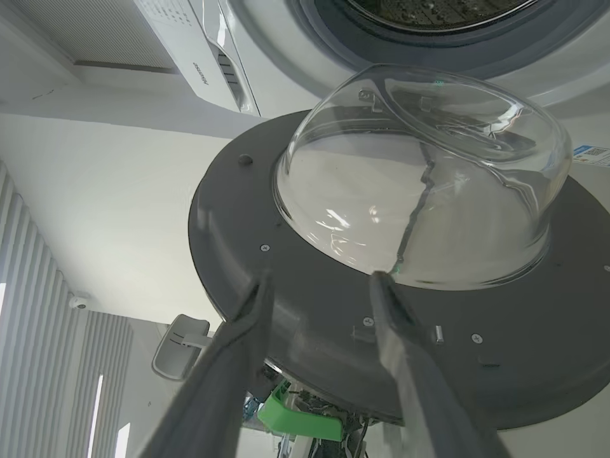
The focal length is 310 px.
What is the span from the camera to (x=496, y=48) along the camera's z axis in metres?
0.363

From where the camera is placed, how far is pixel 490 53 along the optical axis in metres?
0.368

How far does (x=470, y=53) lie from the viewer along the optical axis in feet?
1.268

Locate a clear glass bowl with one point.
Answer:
(422,178)

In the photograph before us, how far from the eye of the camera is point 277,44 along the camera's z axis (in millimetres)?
381

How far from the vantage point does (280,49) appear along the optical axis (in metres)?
0.387

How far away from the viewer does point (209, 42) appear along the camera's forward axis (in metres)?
0.403
